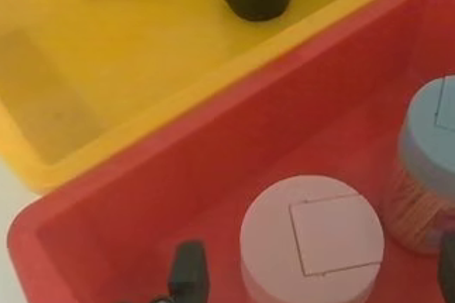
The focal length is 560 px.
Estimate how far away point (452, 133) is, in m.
0.214
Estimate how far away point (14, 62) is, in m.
0.323
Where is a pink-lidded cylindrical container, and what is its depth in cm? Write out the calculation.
Pixel: (312, 234)
Endpoints: (242, 267), (379, 267)
Apparent size = 379 − 242 = 137 px
Physical size ≈ 4.5 cm
Depth = focal length × physical size ÷ apparent size = 560 × 4.5 ÷ 137 = 18.4 cm
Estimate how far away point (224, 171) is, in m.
0.263
